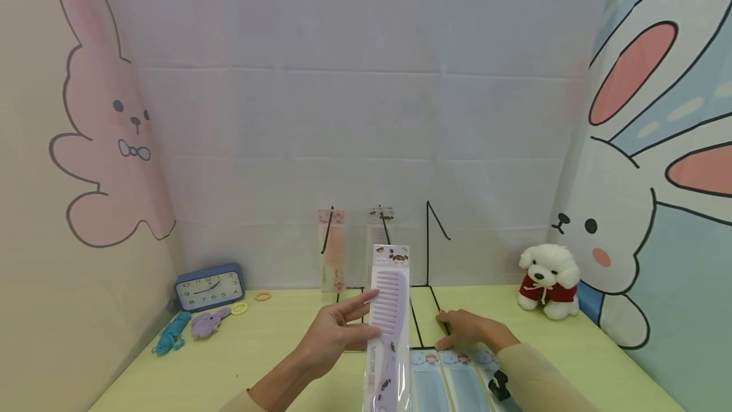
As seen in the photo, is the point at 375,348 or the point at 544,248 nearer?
the point at 375,348

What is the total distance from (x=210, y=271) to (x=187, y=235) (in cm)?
12.1

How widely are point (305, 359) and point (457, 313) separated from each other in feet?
1.11

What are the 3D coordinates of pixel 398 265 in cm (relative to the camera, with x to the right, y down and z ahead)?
(5.0, 10.7, 44.1)

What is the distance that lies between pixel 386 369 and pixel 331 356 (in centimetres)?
8.3

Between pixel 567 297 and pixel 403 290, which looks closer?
pixel 403 290

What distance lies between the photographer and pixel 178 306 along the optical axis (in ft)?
2.20

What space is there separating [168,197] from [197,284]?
0.25 metres

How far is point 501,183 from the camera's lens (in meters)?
0.64

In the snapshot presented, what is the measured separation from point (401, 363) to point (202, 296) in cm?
55.8

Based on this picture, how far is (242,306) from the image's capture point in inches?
26.98

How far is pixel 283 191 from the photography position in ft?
2.16

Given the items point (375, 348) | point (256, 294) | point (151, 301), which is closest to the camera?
point (375, 348)

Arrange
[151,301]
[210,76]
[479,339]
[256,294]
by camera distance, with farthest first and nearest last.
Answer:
[256,294], [151,301], [210,76], [479,339]

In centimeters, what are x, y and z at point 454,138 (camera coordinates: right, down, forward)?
(19.0, -16.3, 59.9)

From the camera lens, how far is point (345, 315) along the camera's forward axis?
0.41 metres

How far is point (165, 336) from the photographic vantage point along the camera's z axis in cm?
58.5

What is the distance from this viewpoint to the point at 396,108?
1.895 ft

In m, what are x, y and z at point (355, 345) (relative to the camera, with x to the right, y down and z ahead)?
(-0.018, 0.223, 0.393)

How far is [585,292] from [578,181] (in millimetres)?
291

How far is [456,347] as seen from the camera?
22.27 inches

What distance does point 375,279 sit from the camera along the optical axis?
0.44 m
